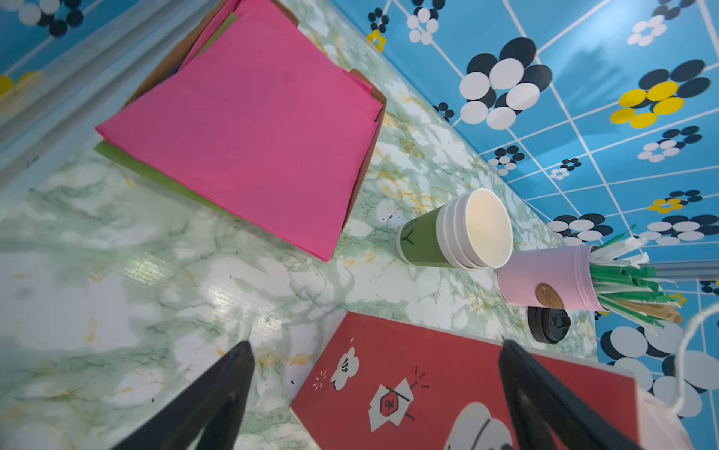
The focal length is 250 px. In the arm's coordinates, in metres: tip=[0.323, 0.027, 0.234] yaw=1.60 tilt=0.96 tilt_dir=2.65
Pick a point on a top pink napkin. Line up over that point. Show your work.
Top pink napkin: at (258, 125)
Going straight down, the gripper lands at: (251, 320)
Gap right in the picture ≈ -0.030 m, ignoring height (the point only appears right of the landing spot because of the viewpoint)
Gap up in the picture ≈ 0.179 m
Picture right, in the arm's axes = (cos(yaw), sin(yaw)) = (cos(1.60), sin(1.60)) = (-0.029, 1.000)
Picture up, in the arm's axes = (-sin(yaw), cos(yaw)) = (-1.000, -0.029)
Move = gap right · picture right + gap up · picture up = -0.030 · (-0.029, 1.000) + 0.179 · (-1.000, -0.029) = (-0.178, -0.035) m
New position = tip + move = (0.323, 0.027) + (-0.178, -0.035) = (0.145, -0.008) m
Length of the move = √((-0.178)² + (-0.035)²) = 0.181 m
Lined up before the move (within 0.02 m)? 0.181 ≥ 0.02, so no
